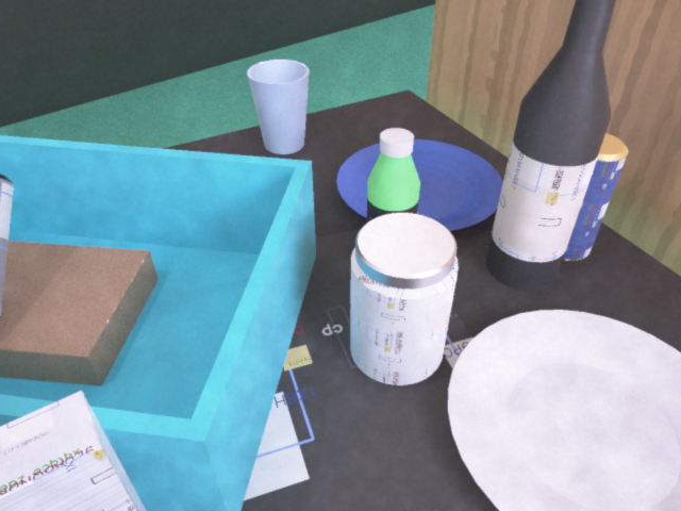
How far away from the viewer does the jar at (401,297) sit?
40.0 centimeters.
Roughly how far is the cup at (280,103) from the jar at (401,297) in the actual scene?
40.8 centimeters.
Give me the range from the camera to the surface at (454,263).
42.5 centimeters.
The cup at (280,103) — depth?
71.6 centimeters.
